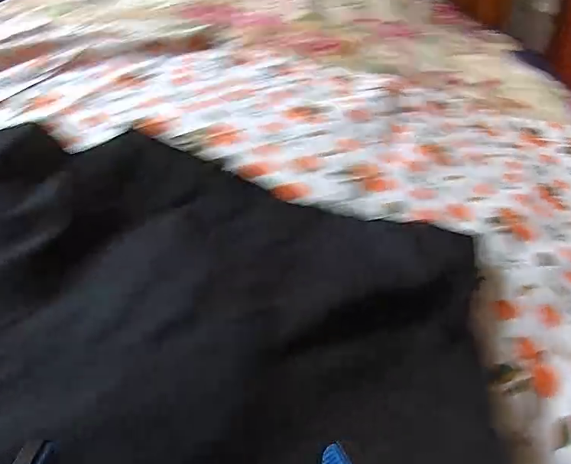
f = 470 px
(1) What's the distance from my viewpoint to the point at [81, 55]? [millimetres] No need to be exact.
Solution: 505 mm
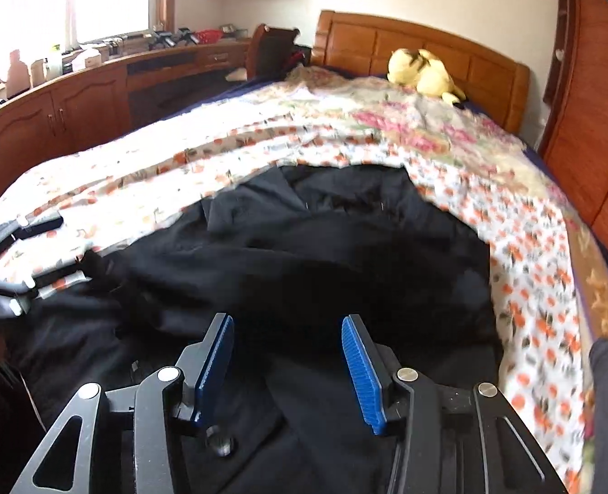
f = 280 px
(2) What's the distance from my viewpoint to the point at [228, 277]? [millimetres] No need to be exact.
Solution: 223 mm
